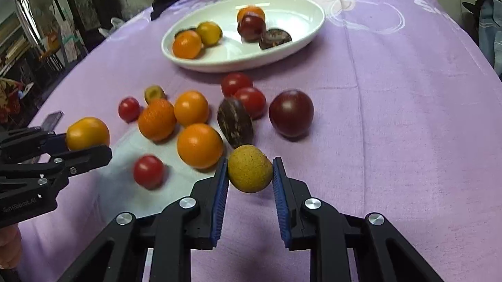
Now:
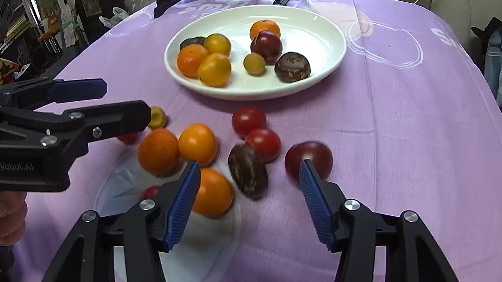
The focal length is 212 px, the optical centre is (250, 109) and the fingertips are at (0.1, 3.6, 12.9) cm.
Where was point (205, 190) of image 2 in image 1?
[197, 141]
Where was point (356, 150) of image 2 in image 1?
[340, 103]
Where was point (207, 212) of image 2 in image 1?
[199, 163]
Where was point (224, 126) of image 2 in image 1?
[216, 95]
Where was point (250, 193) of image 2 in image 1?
[237, 140]
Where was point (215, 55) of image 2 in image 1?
[206, 38]
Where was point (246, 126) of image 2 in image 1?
[233, 89]
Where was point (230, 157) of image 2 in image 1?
[218, 112]
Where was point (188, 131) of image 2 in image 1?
[182, 97]
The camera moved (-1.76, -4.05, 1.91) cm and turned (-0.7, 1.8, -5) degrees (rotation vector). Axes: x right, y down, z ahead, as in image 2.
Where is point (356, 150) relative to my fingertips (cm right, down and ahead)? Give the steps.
In image 1: (340, 103)
Lens distortion: too large to triangulate
Depth: about 18.1 cm
Right of the camera: about 10.0 cm
Down from the camera: about 3.8 cm
From the fingertips = (right, down, depth) - fingertips = (10.0, 3.8, 18.1) - (0.1, 3.6, 12.9) = (9.9, 0.2, 5.2) cm
Would closing now pinch that exact spot? no
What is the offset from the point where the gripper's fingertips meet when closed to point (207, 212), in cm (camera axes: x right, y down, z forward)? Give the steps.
In image 1: (199, 163)
Lens distortion: too large to triangulate
Depth: about 14.1 cm
Right of the camera: about -3.2 cm
Down from the camera: about 7.6 cm
From the fingertips = (right, down, depth) - fingertips = (-3.2, 7.6, 14.1) - (0.1, 3.6, 12.9) = (-3.3, 4.0, 1.2) cm
Would closing now pinch that exact spot? no
